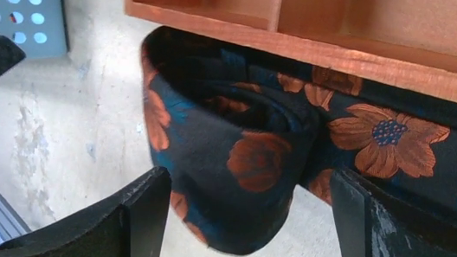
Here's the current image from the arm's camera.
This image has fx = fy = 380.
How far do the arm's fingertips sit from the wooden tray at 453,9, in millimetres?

94

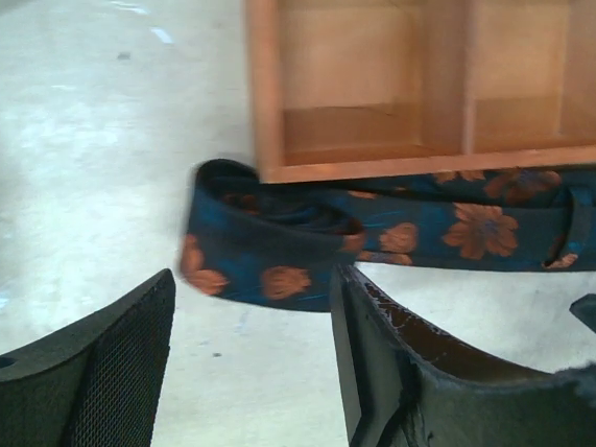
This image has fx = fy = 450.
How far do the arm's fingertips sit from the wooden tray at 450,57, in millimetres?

132

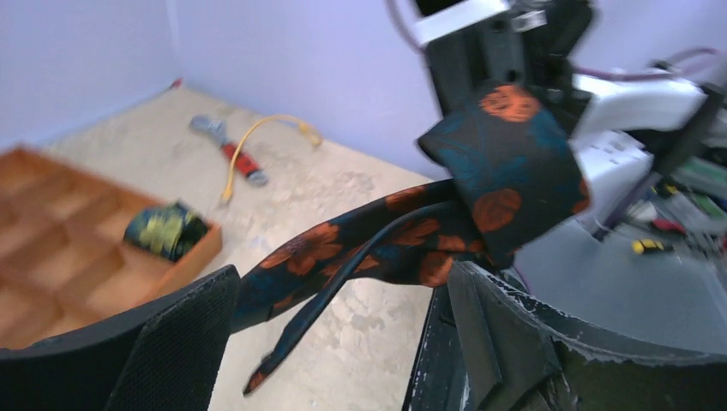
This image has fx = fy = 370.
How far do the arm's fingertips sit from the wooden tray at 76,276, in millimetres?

432

